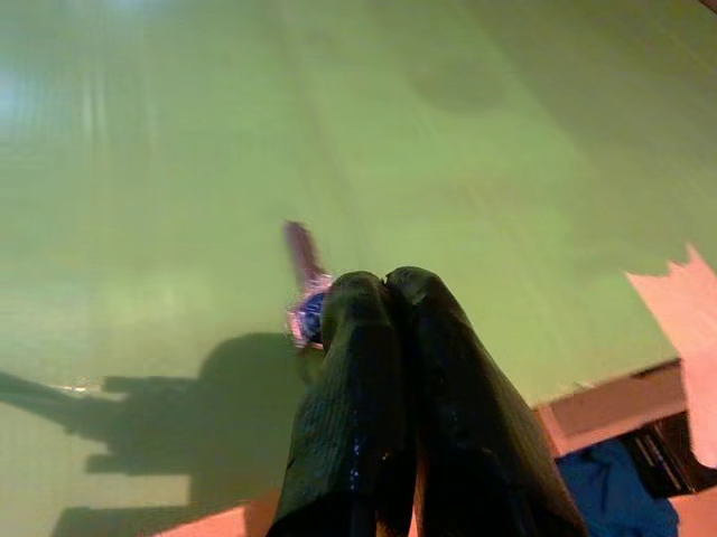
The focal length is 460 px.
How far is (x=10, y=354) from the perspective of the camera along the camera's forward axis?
0.116m

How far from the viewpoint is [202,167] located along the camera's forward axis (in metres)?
0.165

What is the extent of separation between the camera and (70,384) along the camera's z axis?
0.116 m

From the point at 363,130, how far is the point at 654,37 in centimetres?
27.4

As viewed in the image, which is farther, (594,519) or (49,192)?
(594,519)

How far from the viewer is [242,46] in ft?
0.705

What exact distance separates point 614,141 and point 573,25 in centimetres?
12.8

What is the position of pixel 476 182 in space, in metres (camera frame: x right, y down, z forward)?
(0.049, -0.033, 0.191)

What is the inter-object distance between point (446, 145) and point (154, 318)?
5.50 inches

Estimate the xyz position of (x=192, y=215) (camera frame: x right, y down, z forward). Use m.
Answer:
(-0.056, -0.015, 0.151)

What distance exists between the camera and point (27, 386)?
0.371 ft

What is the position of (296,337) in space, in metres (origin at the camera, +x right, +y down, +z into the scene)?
(-0.020, 0.023, 0.139)

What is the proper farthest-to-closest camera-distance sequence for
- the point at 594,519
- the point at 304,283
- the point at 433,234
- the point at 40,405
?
1. the point at 594,519
2. the point at 433,234
3. the point at 304,283
4. the point at 40,405

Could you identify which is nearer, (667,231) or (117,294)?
(117,294)

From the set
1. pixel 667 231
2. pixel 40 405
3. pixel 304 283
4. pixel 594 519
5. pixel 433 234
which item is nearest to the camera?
pixel 40 405

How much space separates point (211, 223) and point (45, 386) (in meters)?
0.065

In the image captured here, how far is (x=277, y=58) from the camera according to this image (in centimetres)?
21.5

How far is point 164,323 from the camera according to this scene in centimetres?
12.8

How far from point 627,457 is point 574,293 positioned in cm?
73.3

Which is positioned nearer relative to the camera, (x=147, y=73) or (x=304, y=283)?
(x=304, y=283)

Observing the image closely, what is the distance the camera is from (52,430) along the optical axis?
11.2 centimetres

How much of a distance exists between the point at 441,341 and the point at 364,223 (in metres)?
0.099

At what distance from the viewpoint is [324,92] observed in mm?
207
